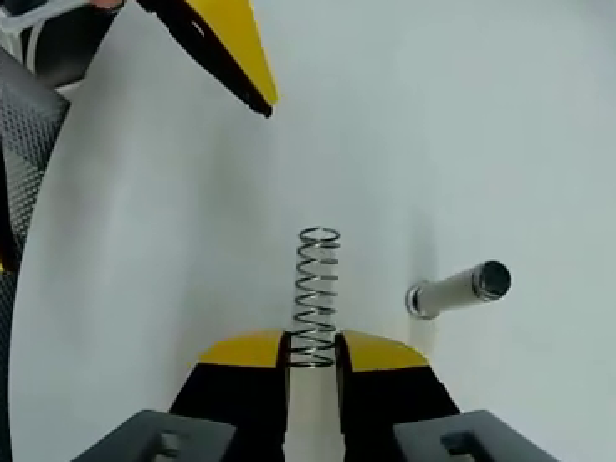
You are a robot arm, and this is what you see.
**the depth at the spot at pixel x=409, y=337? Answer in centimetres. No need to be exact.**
Roughly 14 centimetres from the viewpoint.

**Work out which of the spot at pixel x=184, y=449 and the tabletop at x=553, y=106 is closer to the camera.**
The spot at pixel x=184, y=449.

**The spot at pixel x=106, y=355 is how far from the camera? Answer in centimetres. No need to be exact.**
Somewhere near 13 centimetres.

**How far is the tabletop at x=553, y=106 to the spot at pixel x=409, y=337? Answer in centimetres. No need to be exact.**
Straight line: 19 centimetres.

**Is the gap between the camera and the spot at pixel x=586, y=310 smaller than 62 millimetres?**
No

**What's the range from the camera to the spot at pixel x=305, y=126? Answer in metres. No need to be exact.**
It's 0.17 metres away.

